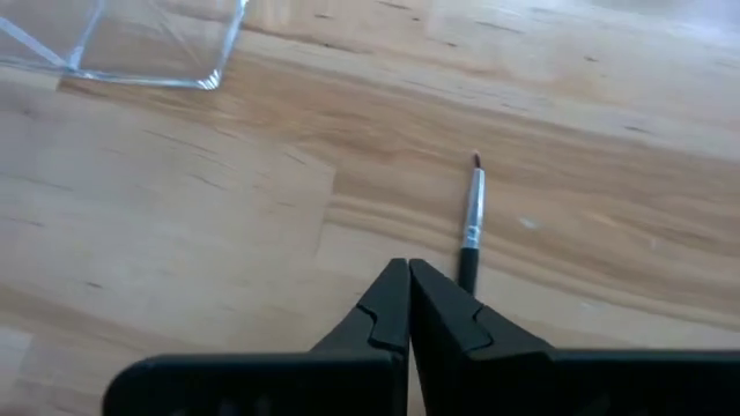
The thin brush @ (x=471, y=225) has a depth from the camera of 5.4 inches.
The z-distance from the camera to point (x=44, y=78) is 5.9 inches.
Point (x=407, y=120) lies at roughly 5.8 inches from the camera.
The depth of point (x=710, y=172) is 5.6 inches.
Looking through the camera, point (x=534, y=31) is about 6.1 inches away.
